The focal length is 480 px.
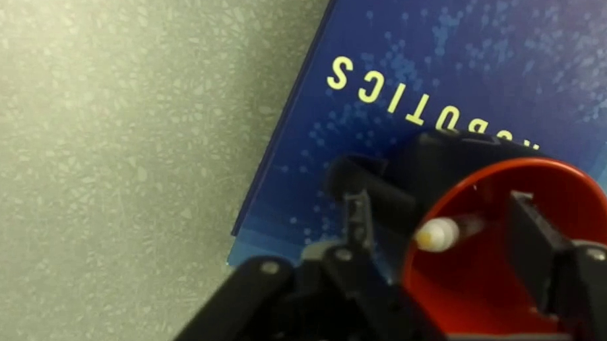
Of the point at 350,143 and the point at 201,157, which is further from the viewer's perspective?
the point at 201,157

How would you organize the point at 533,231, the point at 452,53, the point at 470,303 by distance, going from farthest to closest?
the point at 452,53
the point at 470,303
the point at 533,231

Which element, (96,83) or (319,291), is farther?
(96,83)

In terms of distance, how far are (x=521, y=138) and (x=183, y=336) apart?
0.713ft

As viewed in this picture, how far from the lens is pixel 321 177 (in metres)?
0.249

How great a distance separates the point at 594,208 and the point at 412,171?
0.072 meters

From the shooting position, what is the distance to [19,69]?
9.96 inches

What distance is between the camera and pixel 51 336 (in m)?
0.299

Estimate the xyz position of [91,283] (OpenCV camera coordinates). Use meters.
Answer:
(-0.121, 0.065, 0.291)

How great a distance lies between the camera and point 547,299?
0.427 ft

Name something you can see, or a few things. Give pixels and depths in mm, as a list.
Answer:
- pen (438,235): 156 mm

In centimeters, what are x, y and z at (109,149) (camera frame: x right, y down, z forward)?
(-10.3, -1.1, 26.9)

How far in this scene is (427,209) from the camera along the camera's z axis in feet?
0.543

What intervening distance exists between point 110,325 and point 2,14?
178mm

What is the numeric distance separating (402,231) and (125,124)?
168mm

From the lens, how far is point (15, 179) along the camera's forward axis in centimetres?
26.9

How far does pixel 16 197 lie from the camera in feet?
0.892

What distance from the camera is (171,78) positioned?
261 millimetres
